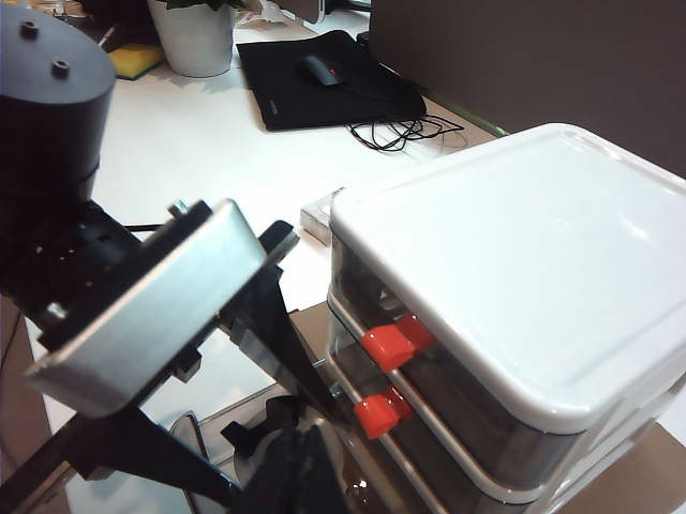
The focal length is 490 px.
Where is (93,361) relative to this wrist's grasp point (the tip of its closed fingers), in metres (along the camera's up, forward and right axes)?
(0.010, 0.029, -0.056)

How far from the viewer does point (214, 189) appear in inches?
25.94

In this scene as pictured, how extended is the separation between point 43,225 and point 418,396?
17.3 centimetres

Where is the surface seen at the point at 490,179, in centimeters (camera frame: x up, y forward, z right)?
(3.7, 23.5, 6.8)

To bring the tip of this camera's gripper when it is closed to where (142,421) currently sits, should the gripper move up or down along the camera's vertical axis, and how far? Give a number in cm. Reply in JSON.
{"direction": "down", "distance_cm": 2.9}

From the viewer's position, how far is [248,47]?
1022 millimetres

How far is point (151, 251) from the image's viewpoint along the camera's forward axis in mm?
143

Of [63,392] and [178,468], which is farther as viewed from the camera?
[178,468]

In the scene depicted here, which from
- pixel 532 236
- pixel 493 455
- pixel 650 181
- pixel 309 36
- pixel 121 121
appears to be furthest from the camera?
pixel 309 36

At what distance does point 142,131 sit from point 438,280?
2.351ft

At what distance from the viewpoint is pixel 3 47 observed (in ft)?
0.536

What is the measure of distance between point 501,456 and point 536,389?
0.039 meters

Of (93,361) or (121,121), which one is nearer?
(93,361)

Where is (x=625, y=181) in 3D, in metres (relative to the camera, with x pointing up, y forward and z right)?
(0.036, 0.240, 0.135)

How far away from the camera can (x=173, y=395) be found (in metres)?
0.421

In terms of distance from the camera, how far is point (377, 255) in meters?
0.191

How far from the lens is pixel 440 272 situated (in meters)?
0.184

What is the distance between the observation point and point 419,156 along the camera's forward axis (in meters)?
0.749

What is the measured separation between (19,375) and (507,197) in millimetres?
441

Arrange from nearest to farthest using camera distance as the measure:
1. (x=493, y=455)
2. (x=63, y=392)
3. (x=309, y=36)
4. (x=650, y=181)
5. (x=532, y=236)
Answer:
(x=63, y=392), (x=493, y=455), (x=532, y=236), (x=650, y=181), (x=309, y=36)

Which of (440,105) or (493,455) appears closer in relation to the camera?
(493,455)

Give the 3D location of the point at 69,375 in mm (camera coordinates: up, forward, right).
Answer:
(-30, 121, -69)

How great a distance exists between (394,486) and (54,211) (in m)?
0.216

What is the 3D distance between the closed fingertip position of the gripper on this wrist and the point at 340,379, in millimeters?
172

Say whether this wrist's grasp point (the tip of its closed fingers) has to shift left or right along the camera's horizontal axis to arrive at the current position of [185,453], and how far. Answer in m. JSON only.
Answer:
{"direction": "left", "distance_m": 0.058}

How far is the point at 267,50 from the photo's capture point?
101.4 cm

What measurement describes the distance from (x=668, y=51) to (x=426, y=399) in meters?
0.553
